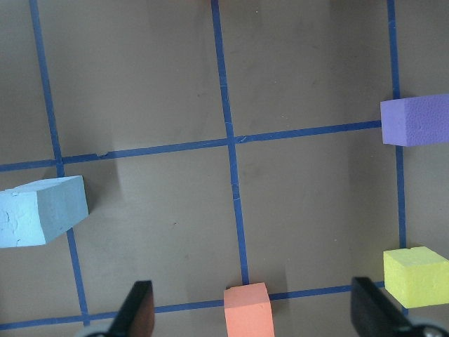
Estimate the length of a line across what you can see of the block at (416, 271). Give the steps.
Physical size ≈ 7.9 cm
Opposite edges: (414, 248), (420, 306)
Apparent size = sqrt((420 - 414)^2 + (306 - 248)^2) = 58 px
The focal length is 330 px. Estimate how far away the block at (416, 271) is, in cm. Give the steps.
Depth = focal length * physical size / apparent size = 330 * 7.9 / 58 = 44.9 cm
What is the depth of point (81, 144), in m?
0.460
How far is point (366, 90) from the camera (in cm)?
45.4
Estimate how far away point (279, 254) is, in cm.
48.3
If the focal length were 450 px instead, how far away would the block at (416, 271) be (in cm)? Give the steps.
Depth = focal length * physical size / apparent size = 450 * 7.9 / 58 = 61.3 cm
